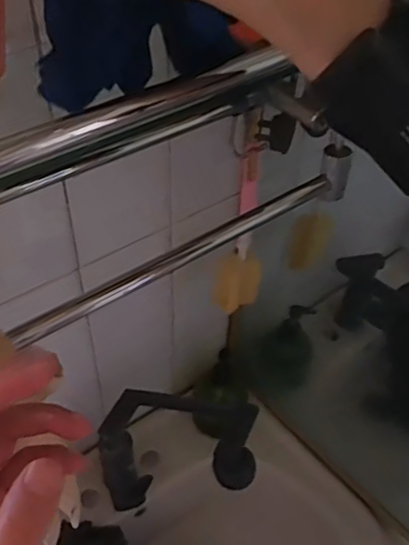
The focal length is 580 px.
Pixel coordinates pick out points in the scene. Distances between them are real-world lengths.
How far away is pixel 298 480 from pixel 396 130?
0.72 meters

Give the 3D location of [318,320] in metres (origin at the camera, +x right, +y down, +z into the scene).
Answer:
(0.213, 0.090, 1.088)

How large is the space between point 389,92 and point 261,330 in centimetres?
65.9

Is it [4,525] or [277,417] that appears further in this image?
[277,417]

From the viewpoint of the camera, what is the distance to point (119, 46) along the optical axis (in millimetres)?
316

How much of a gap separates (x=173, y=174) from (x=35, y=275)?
0.19m

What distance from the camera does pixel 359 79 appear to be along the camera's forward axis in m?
0.25

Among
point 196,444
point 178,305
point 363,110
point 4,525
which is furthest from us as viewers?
point 196,444

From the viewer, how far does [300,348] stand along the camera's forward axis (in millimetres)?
934

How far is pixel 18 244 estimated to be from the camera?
1.966ft

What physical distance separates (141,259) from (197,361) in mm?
237

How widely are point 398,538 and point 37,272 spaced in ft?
1.99

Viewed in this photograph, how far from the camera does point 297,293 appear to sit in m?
0.88

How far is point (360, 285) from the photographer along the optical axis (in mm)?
1024

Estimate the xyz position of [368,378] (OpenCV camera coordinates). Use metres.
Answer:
(0.310, 0.202, 1.098)

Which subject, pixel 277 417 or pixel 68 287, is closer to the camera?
pixel 68 287

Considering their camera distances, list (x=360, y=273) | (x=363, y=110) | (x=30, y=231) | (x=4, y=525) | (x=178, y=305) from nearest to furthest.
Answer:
(x=4, y=525) → (x=363, y=110) → (x=30, y=231) → (x=178, y=305) → (x=360, y=273)

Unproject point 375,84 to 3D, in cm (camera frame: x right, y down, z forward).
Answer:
(6.9, -7.6, 24.2)

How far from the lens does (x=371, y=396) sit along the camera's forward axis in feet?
3.64

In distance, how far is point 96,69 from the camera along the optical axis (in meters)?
0.32

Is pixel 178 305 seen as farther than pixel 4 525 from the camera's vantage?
Yes

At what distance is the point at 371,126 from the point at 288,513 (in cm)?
73.5

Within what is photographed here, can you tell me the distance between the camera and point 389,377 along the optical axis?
1084mm
